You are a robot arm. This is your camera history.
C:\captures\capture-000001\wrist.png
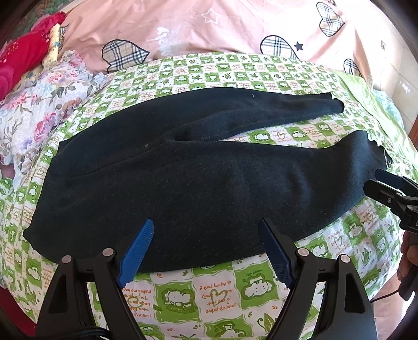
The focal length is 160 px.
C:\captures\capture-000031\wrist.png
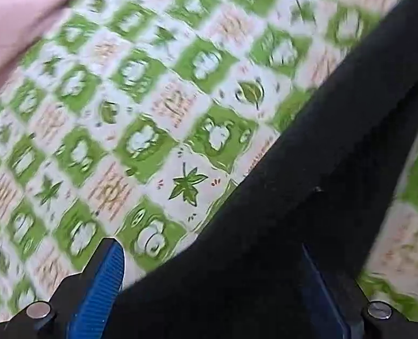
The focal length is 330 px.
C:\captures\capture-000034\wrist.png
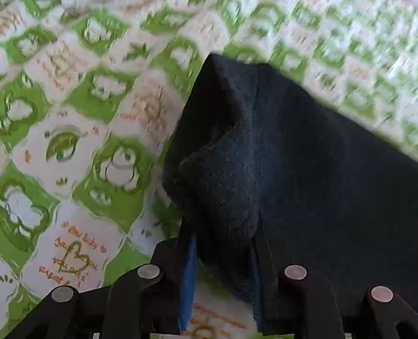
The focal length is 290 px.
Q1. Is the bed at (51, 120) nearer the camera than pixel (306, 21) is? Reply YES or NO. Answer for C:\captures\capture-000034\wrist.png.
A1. YES

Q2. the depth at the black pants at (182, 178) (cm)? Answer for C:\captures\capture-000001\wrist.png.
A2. 19.1 cm

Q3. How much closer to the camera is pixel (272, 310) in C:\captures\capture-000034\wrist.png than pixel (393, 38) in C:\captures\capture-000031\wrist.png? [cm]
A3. 7.1 cm

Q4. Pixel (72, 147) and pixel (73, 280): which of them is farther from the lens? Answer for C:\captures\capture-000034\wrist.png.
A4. pixel (72, 147)

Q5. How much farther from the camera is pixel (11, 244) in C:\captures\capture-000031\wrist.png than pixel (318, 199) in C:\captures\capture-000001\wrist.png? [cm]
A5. 7.6 cm

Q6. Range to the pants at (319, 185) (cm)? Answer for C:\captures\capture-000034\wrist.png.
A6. 15.0 cm

